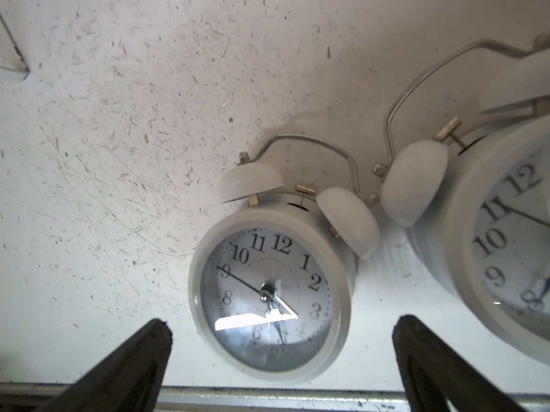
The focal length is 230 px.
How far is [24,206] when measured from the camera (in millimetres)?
225

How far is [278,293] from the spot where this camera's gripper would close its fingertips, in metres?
0.024

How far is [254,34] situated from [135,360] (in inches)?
6.29

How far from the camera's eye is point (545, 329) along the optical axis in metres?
0.087

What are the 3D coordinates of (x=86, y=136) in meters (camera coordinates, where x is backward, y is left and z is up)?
(-0.188, 0.153, 0.053)

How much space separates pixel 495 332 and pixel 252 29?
18.3 cm

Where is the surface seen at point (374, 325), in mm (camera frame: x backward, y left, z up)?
(-147, -63, -70)

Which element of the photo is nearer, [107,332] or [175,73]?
[175,73]

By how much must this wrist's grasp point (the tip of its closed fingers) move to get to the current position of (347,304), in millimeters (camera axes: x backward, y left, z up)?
(-10, -31, 7)

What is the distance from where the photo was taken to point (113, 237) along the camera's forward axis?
199 millimetres

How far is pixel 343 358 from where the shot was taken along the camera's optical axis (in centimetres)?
15.8

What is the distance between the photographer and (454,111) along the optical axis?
0.116 m

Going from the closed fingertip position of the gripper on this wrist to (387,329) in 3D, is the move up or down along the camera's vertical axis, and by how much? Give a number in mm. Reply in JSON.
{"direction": "down", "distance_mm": 23}

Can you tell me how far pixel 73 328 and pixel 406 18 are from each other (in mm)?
356

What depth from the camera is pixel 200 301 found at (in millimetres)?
126

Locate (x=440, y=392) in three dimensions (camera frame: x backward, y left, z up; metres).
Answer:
(-0.071, -0.051, -0.053)

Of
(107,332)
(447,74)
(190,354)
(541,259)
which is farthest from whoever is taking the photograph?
(107,332)

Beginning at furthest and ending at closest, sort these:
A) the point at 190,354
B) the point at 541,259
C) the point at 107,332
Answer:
the point at 107,332, the point at 190,354, the point at 541,259

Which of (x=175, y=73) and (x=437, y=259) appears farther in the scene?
(x=175, y=73)

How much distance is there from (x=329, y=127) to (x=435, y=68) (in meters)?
0.057

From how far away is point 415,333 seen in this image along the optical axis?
8.4 centimetres

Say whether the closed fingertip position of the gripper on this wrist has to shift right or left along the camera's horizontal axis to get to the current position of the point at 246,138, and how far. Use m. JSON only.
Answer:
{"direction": "left", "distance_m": 0.020}

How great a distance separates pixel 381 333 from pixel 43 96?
310 millimetres

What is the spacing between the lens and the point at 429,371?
0.074 metres

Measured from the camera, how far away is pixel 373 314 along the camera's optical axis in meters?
0.146

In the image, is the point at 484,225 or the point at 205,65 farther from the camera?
the point at 205,65

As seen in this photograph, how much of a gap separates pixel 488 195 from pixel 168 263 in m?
0.200
